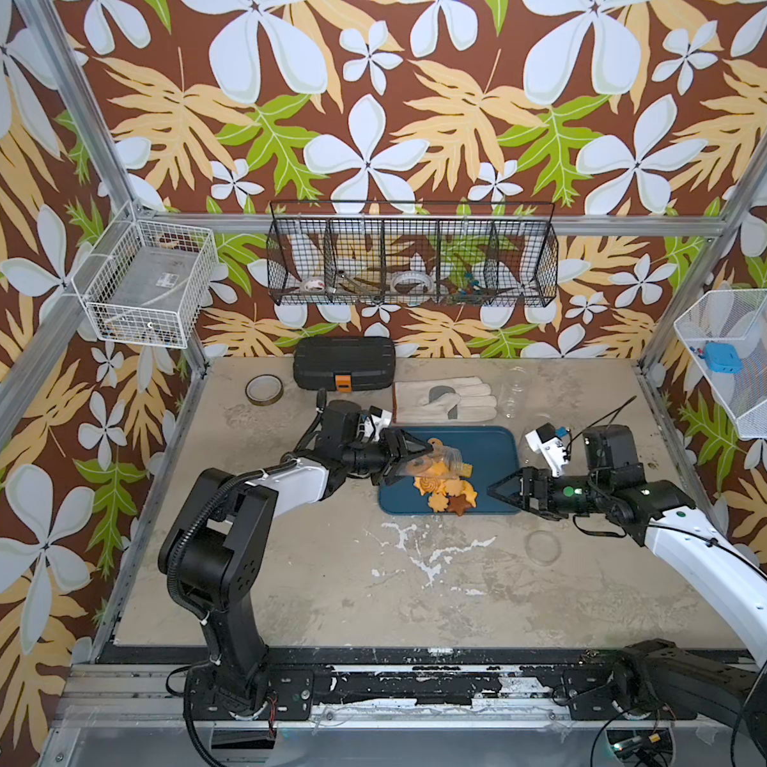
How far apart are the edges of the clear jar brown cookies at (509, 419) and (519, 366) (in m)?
0.141
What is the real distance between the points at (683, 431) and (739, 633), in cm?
77.0
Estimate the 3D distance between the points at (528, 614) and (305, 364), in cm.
73.6
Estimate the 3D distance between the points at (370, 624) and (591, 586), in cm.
41.6
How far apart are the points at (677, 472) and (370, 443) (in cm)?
71.4
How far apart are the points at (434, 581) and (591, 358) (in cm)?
76.0
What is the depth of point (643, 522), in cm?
57.2
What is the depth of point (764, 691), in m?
0.429
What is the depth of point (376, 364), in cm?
115.3
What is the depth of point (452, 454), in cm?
90.2
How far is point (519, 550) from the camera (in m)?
0.919
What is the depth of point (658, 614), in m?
0.840
